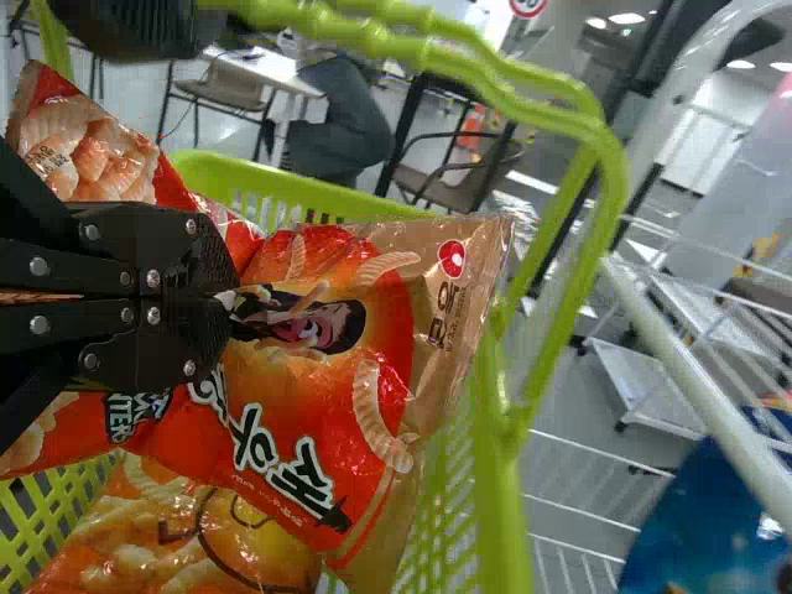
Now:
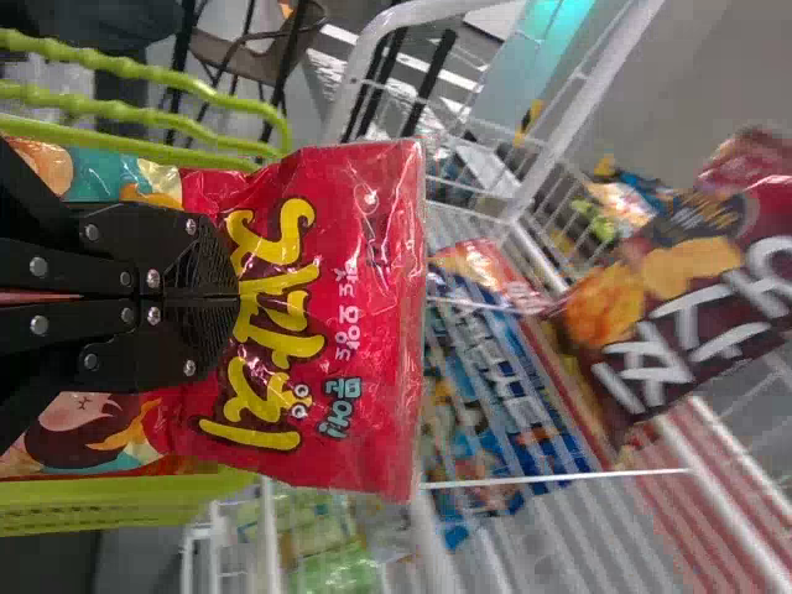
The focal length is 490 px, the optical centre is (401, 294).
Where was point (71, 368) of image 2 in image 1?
on the gripper
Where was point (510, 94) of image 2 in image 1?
[727, 232]
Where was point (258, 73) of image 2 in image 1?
[450, 202]
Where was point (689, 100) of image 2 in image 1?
out of view
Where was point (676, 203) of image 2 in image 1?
out of view
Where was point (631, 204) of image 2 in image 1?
out of view
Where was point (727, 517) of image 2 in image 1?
out of view
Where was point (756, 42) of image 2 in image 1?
out of view
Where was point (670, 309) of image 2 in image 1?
out of view
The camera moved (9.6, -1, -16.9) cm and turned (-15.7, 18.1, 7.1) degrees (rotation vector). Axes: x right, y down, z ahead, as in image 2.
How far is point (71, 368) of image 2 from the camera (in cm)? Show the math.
Same point in image 1: it moves with the camera, so can't triangulate
Depth ≈ 11.1 cm
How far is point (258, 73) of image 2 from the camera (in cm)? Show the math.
Same point in image 1: (450, 202)
Lens distortion: small
Corrected for the turn = (450, 202) rotated by (15.7, -18.1, -7.1) degrees = (267, 51)
Disparity in y = 51 - 73 = -22 px
Pixels from centre = 51 - 294 = -243 px
Depth = (focal length × move down - pixels from centre × move ahead) / disparity = (490 × (-1) - (-243) × (-16.9)) / (-22) = (-490 - 4106.7) / (-22) = -4596.7 / (-22) = 208.9 cm
